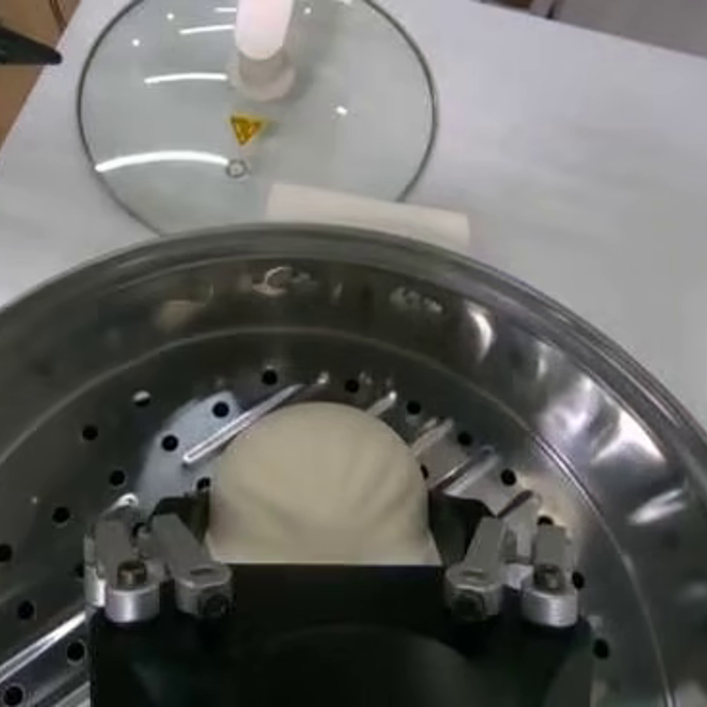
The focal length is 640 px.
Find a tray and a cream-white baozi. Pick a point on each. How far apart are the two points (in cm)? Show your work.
Tray: pixel (54, 556), depth ~ 23.9 cm
Cream-white baozi: pixel (321, 481), depth ~ 22.9 cm
Gap in the image plane ~ 10.5 cm
Depth gap = 23.9 - 22.9 = 1.0 cm
Distance = sqrt(gap in the image plane**2 + depth gap**2) = sqrt(10.5**2 + 1.0**2) = 10.5 cm
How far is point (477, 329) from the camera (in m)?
0.23
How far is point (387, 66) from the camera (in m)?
0.53
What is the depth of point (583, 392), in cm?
21.4
